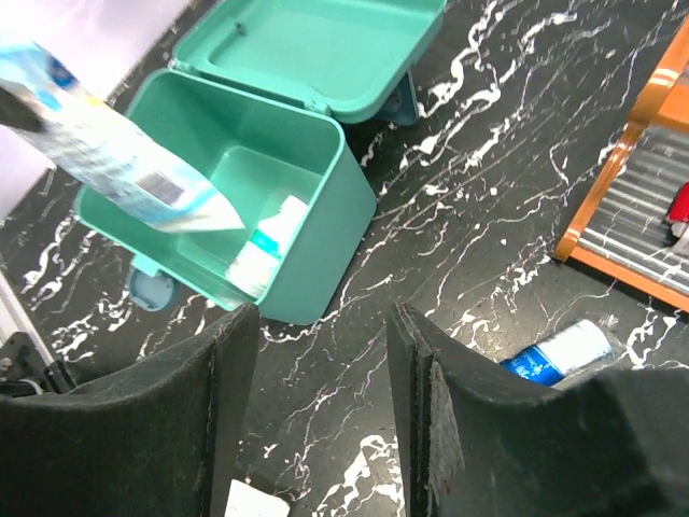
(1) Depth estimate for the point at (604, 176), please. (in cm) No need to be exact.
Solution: 32
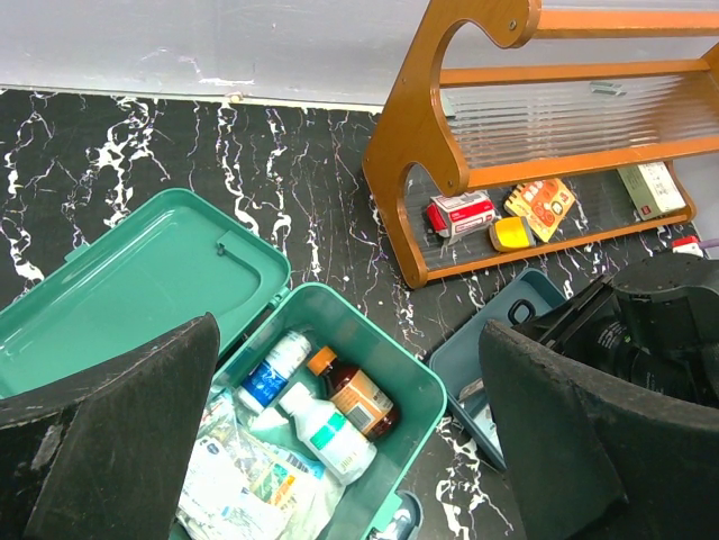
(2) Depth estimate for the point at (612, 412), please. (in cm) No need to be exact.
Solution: 7
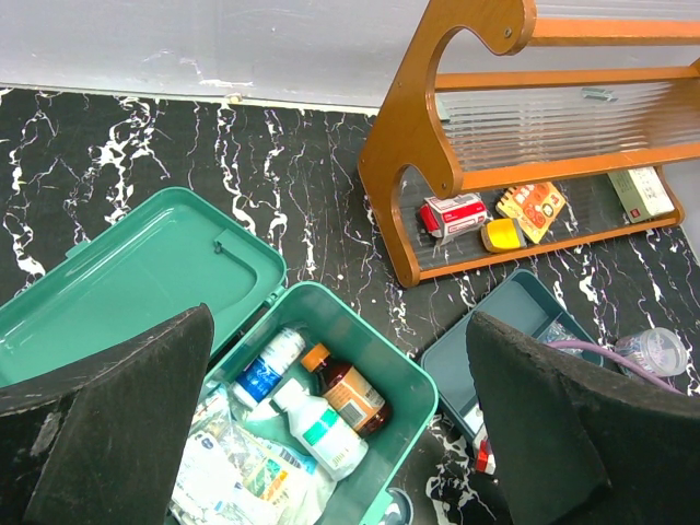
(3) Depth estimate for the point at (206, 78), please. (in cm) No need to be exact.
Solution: 56
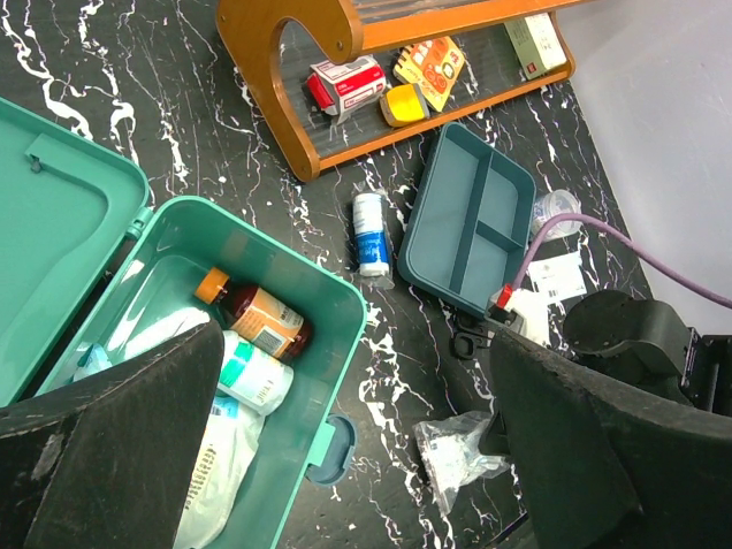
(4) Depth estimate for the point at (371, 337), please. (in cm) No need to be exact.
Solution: 46
